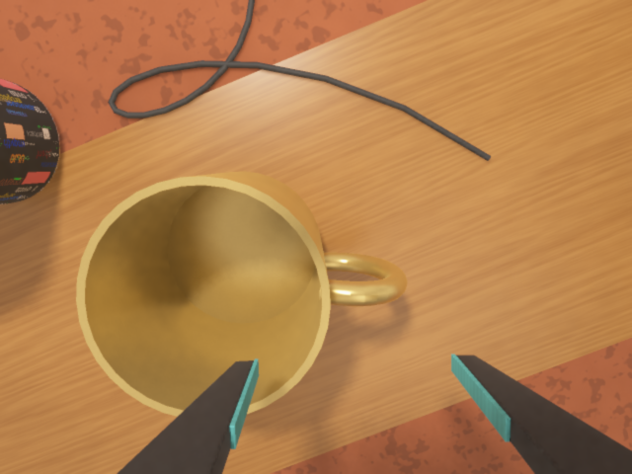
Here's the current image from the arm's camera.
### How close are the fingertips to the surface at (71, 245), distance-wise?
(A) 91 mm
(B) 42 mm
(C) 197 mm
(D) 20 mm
C

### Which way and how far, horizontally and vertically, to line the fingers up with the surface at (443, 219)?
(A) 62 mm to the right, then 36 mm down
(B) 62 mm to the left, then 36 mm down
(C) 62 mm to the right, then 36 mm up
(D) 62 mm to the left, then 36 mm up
C

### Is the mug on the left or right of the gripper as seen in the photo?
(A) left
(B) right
A

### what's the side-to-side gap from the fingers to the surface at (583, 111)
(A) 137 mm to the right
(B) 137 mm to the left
A

